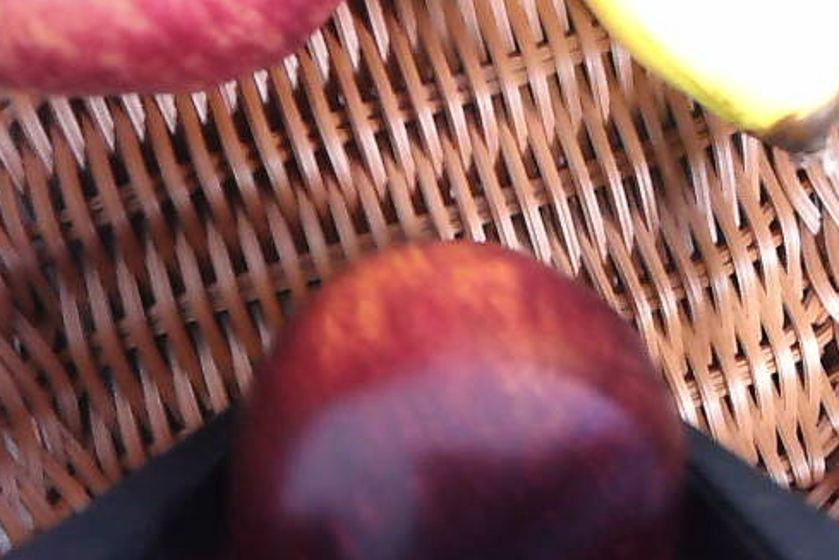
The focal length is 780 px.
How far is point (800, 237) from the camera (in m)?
0.143
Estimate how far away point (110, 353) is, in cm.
13.2
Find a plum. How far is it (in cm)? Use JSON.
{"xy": [458, 447], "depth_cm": 7.8}
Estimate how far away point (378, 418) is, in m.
0.079
